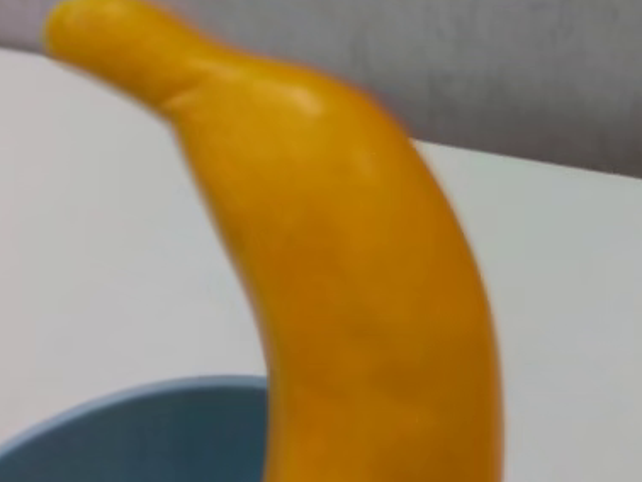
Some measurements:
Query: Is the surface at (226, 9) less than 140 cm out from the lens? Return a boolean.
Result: True
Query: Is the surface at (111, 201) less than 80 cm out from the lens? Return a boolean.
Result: True
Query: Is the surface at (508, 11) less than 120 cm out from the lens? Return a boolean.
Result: True
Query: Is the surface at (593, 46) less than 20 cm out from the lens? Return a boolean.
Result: False
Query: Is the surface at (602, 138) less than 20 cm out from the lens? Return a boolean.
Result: False
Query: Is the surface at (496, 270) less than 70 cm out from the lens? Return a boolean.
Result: True
